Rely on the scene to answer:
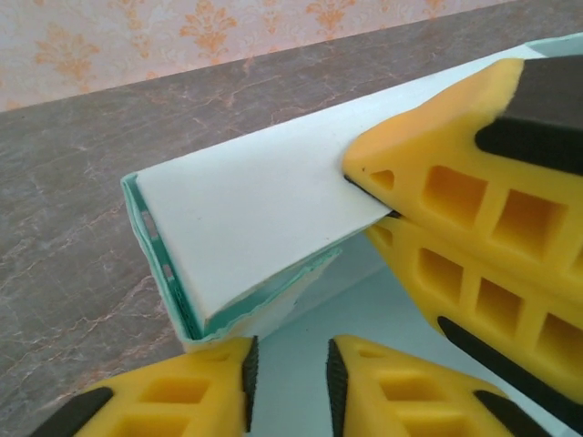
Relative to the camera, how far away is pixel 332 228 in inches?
2.90

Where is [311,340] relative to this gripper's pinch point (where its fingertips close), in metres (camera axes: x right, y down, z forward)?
(0.011, 0.028, 0.091)

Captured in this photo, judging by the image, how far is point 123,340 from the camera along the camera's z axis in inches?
7.49

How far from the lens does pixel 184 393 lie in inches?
2.78

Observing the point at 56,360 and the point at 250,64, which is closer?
the point at 56,360

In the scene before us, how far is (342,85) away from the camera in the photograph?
35.6cm

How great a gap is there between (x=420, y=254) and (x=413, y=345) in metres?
0.122

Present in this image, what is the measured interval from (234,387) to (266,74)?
0.361 metres

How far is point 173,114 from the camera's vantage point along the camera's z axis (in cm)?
33.6

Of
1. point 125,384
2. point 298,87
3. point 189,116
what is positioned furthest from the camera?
point 298,87

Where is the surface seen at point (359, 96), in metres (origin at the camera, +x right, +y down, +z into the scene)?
(0.069, -0.116, 0.340)

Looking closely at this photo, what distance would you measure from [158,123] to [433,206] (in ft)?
1.020

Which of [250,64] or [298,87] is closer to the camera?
[298,87]

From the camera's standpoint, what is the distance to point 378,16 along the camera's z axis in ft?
1.429

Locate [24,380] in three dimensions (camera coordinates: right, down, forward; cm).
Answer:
(-13.2, 8.1, 17.9)

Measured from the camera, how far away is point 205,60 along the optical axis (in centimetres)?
40.2

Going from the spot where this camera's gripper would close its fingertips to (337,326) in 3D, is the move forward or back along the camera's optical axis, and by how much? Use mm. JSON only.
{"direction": "forward", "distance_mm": 95}

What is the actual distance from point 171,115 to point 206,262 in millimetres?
303

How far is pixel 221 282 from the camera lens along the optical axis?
0.066m

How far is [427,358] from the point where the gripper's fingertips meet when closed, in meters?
0.111

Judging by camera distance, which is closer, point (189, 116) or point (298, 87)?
point (189, 116)

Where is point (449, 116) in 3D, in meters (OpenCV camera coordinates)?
(0.026, -0.016, 0.057)

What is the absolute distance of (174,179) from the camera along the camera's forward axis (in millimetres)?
82

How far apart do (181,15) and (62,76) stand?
0.138 metres

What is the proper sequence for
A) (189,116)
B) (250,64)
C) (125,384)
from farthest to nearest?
(250,64), (189,116), (125,384)

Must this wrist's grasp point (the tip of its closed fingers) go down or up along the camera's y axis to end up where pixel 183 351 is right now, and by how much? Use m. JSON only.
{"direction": "down", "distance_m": 0.034}
